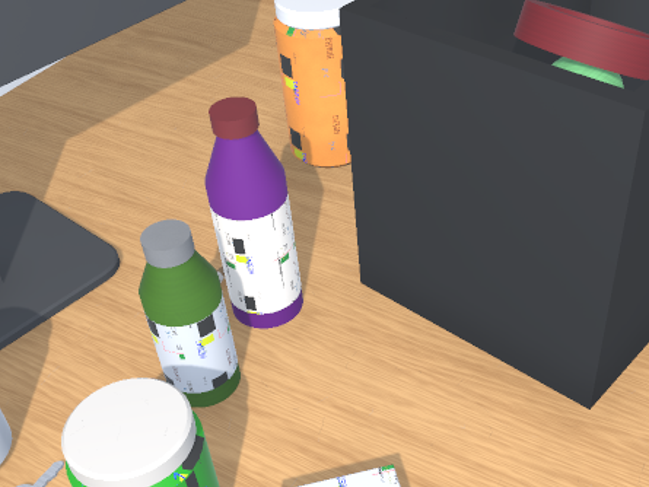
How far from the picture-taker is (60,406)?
0.589m

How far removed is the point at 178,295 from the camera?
1.699ft

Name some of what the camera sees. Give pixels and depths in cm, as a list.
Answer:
- bottle (251, 217): 56.6 cm

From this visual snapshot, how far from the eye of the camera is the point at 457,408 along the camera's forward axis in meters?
0.555

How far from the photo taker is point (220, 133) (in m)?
0.542

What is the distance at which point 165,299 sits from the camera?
51.9cm

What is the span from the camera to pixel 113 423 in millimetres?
448

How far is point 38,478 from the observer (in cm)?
53.9

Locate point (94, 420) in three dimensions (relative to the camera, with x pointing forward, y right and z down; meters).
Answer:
(0.451, -0.121, 0.093)

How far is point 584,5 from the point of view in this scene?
0.718m

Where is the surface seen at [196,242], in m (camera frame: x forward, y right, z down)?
(0.716, -0.106, 0.000)
